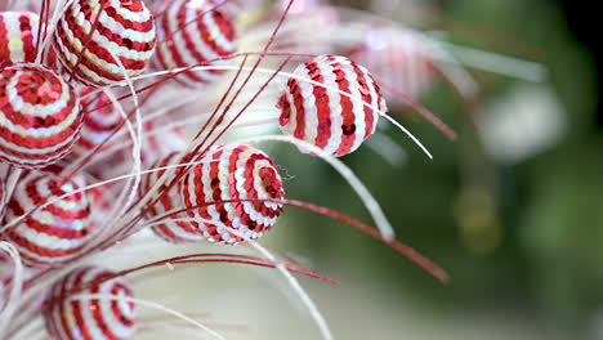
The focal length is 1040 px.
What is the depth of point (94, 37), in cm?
28.0
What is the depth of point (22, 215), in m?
0.302
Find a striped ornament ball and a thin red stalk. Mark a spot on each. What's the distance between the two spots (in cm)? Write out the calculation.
Striped ornament ball: pixel (330, 104), depth: about 28.3 cm
Thin red stalk: pixel (352, 224), depth: about 28.1 cm
Offset in the image plane: about 3.3 cm
Depth offset = 28.3 - 28.1 = 0.2 cm
Straight-line distance = sqrt(offset in the image plane^2 + depth offset^2) = sqrt(3.3^2 + 0.2^2) = 3.3 cm
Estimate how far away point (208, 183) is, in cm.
29.2
